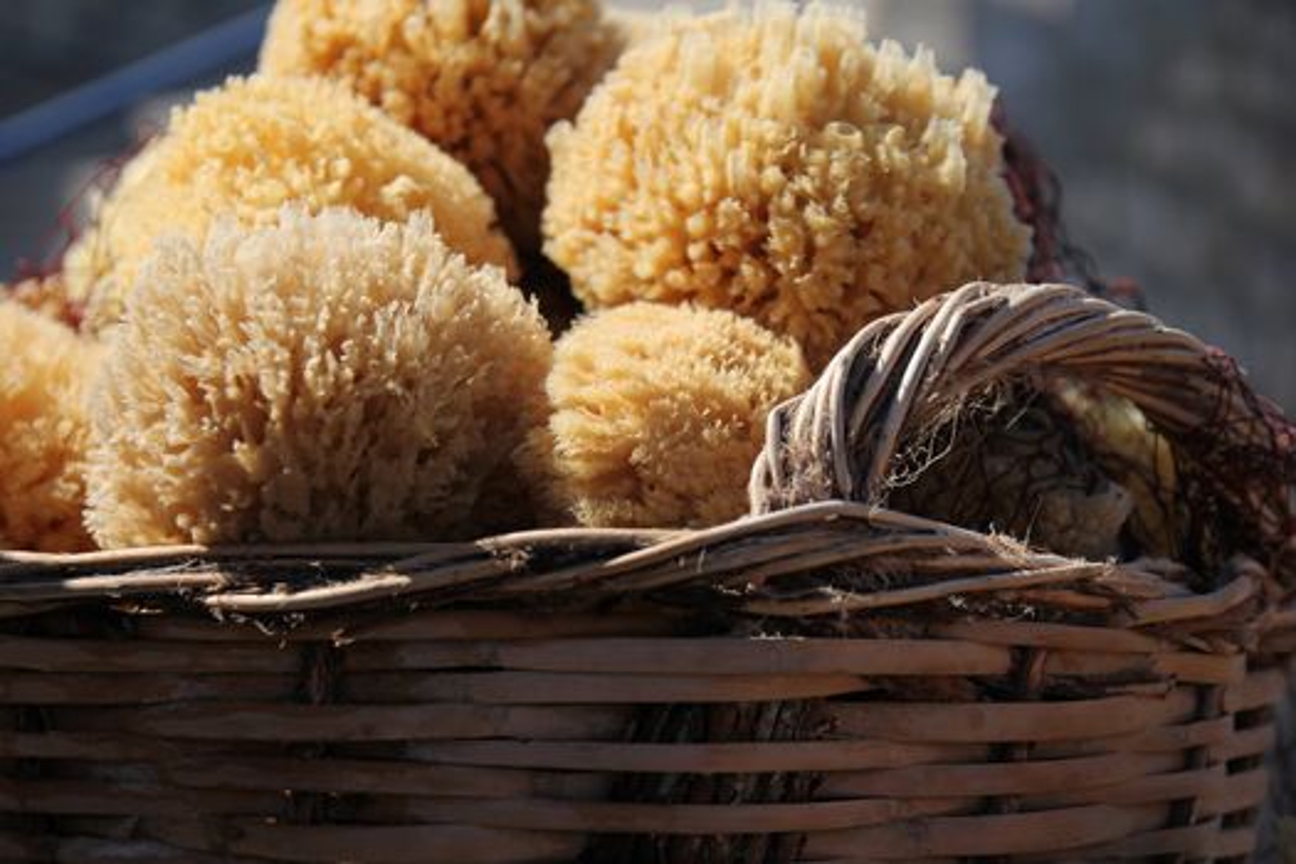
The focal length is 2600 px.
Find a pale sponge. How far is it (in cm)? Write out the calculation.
Location: (309, 388)
Edges: (97, 428), (546, 339)
Size in pixels = √((546 − 97)² + (428 − 339)²) = 458 px
True size ≈ 13.5 cm
Depth = focal length × true size ÷ size in pixels = 2600 × 13.5 ÷ 458 = 76.6 cm
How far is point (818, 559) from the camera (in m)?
0.73
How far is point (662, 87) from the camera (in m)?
0.90
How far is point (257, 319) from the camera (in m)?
0.76
